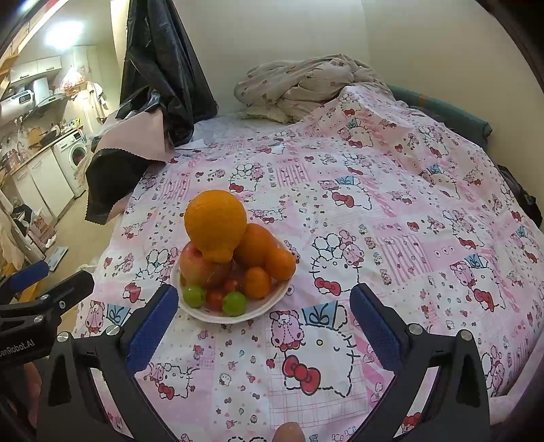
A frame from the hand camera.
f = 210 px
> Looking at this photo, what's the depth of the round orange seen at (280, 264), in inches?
11.0 in, roughly.
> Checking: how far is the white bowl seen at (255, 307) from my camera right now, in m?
It's roughly 0.277 m from the lens.
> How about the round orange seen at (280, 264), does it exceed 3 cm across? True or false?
True.
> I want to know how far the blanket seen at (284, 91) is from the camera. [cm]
91.8 cm.
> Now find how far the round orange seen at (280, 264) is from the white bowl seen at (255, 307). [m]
Looks like 0.071 m.
